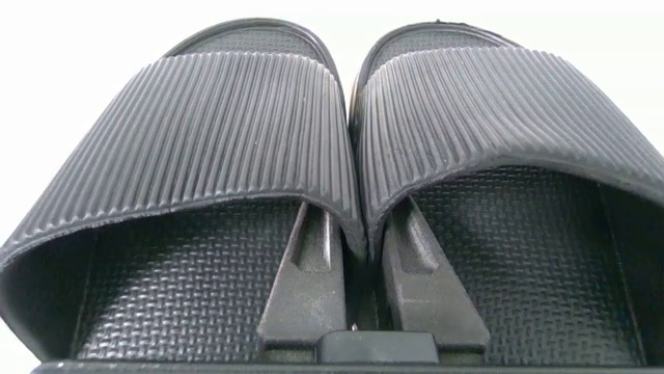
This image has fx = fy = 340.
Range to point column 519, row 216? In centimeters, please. 10.3 centimeters
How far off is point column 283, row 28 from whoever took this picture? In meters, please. 0.137 meters
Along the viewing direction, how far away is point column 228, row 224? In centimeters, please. 10.2 centimeters
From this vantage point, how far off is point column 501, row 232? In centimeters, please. 10.2 centimeters
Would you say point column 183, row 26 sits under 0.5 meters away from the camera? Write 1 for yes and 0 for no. 1
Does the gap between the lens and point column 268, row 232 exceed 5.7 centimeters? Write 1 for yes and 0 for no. 1
